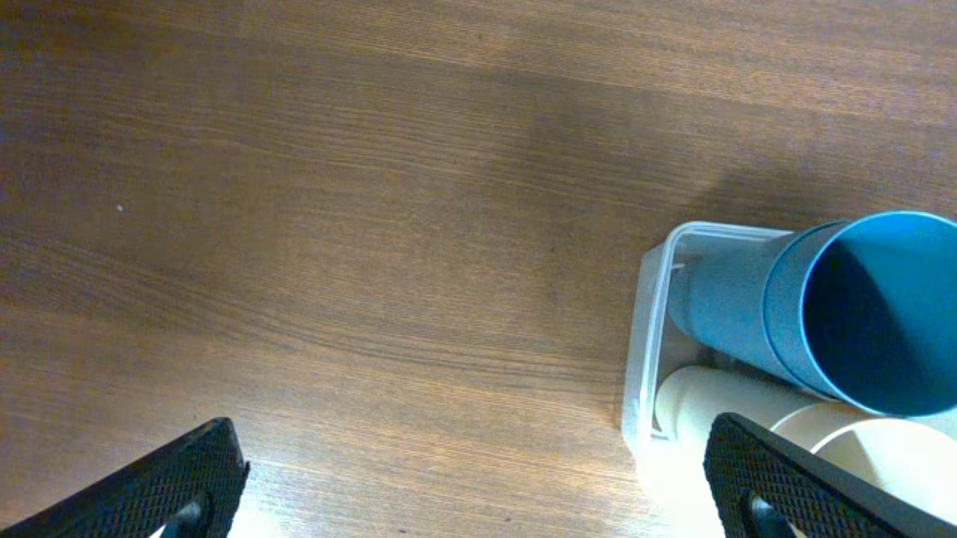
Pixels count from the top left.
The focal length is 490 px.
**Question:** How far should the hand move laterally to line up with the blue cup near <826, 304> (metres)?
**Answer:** right: 0.215 metres

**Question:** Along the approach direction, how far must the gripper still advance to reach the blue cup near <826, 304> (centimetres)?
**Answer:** 18.8 centimetres

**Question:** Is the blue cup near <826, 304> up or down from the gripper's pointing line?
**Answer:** down

